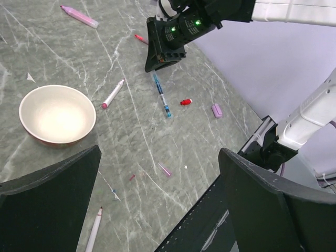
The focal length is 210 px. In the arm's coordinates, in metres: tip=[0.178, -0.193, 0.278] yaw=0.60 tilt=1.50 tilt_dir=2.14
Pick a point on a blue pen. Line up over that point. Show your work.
Blue pen: at (162, 97)
Where the gripper would land: (89, 217)
Gap right in the image ≈ 0.118 m
Gap up in the image ≈ 0.316 m
Image right, in the arm's axes = (cos(yaw), sin(yaw)) = (cos(0.60), sin(0.60)) = (0.825, 0.565)
Image up, in the arm's axes = (-sin(yaw), cos(yaw)) = (-0.565, 0.825)
Move = gap right × image right + gap up × image up = 0.118 × (0.825, 0.565) + 0.316 × (-0.565, 0.825) = (-0.081, 0.327) m
Target = tip + move = (0.178, -0.193) + (-0.081, 0.327) = (0.097, 0.134) m
Distance to move = √((-0.081)² + 0.327²) = 0.337 m
Lined up to begin with (within 0.02 m)? 0.337 ≥ 0.02, so no
